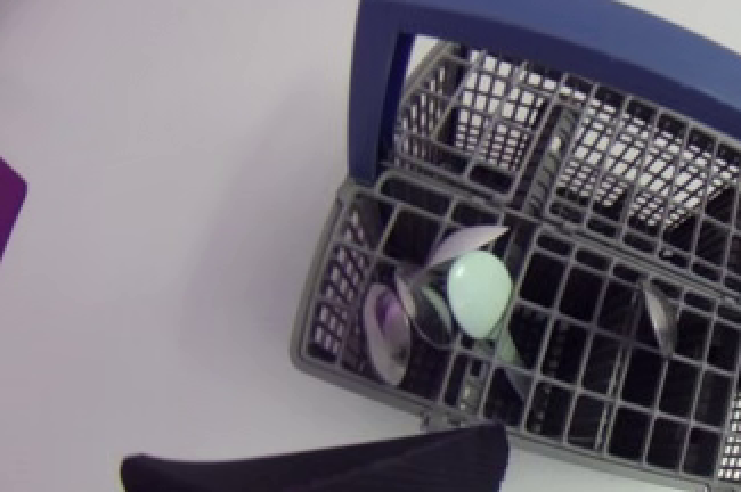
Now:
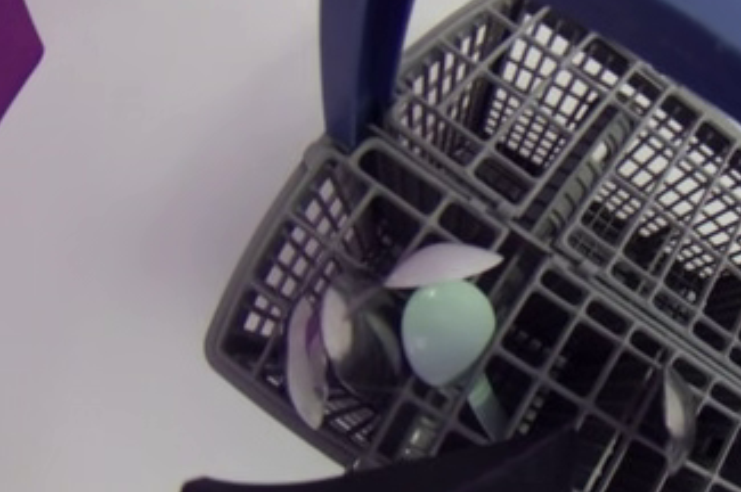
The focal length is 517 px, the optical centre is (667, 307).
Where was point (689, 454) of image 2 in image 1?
[675, 348]
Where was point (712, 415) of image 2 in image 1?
[689, 317]
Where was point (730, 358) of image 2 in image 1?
[693, 272]
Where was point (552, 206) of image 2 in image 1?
[530, 192]
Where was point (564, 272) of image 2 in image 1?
[552, 233]
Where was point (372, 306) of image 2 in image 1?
[424, 283]
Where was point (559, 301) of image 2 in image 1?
[554, 256]
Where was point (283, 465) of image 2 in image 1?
hidden
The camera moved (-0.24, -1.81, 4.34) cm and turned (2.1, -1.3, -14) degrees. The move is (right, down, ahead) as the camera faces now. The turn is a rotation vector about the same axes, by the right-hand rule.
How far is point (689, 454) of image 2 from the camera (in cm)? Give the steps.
Match in image 1: (675, 348)
Lens distortion: small
Without the rotation = (675, 348) rotated by (-2.1, 1.3, 14) degrees = (674, 369)
Disparity in y = 369 − 454 = -85 px
Pixels from centre = 369 − 307 = 62 px
Depth = (focal length × move down − pixels from centre × move ahead) / disparity = (517 × (-1.81) − 62 × 4.34) / (-85) = (-935.77 − 269.08) / (-85) = -1204.85 / (-85) = 14.2 cm
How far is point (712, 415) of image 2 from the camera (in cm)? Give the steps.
Match in image 1: (689, 317)
Lens distortion: small
Without the rotation = (689, 317) rotated by (-2.1, 1.3, 14) degrees = (695, 342)
Disparity in y = 342 − 415 = -73 px
Pixels from centre = 342 − 307 = 35 px
Depth = (focal length × move down − pixels from centre × move ahead) / disparity = (517 × (-1.81) − 35 × 4.34) / (-73) = (-935.77 − 151.9) / (-73) = -1087.67 / (-73) = 14.9 cm
